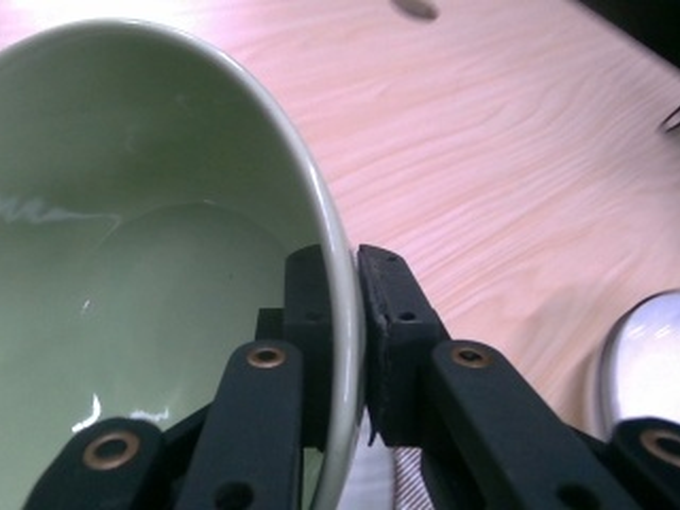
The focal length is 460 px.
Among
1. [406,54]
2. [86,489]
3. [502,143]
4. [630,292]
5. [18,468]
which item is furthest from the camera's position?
[406,54]

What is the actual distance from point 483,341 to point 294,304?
184mm

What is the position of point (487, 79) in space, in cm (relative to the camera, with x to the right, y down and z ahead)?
(12.4, -14.9, 40.3)

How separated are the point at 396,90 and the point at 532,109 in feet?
0.410

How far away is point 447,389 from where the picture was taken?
2.59 inches

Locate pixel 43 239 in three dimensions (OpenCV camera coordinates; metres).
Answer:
(-0.105, -0.006, 0.154)

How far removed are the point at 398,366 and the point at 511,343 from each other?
192 millimetres

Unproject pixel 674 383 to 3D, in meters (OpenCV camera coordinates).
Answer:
(0.167, 0.065, 0.246)

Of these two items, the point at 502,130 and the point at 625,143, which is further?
the point at 625,143

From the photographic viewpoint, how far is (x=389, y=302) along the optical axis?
82mm

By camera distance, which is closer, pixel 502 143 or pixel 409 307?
pixel 409 307

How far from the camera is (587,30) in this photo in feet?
1.752

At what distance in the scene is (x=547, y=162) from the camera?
0.357 metres

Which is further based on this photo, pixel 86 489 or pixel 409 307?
pixel 409 307

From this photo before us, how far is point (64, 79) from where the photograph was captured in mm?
118

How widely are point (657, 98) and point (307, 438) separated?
54.8cm

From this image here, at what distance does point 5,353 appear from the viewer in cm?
14.6

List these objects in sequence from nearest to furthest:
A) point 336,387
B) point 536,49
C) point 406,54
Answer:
point 336,387 < point 406,54 < point 536,49

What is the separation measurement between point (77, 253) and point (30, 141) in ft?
0.147

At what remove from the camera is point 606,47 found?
52.3 cm

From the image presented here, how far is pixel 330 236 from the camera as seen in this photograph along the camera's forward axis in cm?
8.0

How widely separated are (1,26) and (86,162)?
0.204 meters

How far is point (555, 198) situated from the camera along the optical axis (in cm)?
33.3
